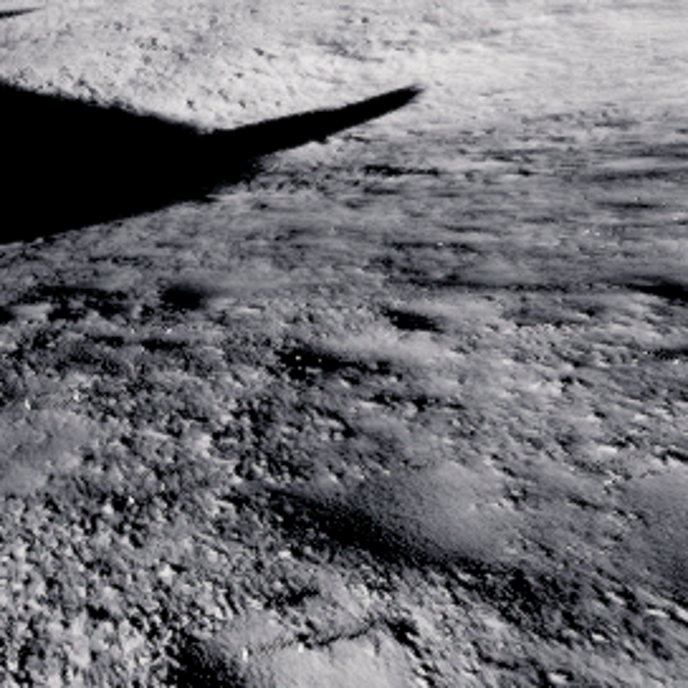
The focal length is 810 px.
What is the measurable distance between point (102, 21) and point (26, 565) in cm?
6139

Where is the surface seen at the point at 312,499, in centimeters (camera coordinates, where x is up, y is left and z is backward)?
(-74, 19, -404)

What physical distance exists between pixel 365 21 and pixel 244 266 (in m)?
38.0

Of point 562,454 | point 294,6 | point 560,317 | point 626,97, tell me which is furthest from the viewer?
point 294,6

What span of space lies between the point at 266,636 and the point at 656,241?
6.66 metres

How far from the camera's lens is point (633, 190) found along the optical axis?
11458 mm

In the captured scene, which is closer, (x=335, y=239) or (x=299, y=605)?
(x=299, y=605)

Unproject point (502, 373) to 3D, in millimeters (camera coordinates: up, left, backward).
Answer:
(-160, -938, -5498)

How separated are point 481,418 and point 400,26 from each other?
4035cm

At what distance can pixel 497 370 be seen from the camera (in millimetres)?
5544

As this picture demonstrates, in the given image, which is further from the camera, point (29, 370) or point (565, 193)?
point (565, 193)

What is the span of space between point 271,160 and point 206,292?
18.4m

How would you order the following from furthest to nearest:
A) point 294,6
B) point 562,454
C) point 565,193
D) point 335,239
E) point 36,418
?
point 294,6 → point 565,193 → point 335,239 → point 36,418 → point 562,454

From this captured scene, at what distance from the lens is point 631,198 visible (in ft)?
36.0

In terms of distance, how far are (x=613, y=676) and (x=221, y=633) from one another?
1.33m

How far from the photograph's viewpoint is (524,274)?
775 cm

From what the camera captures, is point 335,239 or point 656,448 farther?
point 335,239

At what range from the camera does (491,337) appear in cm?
611

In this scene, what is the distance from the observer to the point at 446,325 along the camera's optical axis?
21.1 feet

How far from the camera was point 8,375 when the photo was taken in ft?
19.2

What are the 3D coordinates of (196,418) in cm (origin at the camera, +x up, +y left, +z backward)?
(-46, 94, -499)

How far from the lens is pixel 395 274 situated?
8.16 metres

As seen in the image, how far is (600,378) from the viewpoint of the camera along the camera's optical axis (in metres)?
5.33
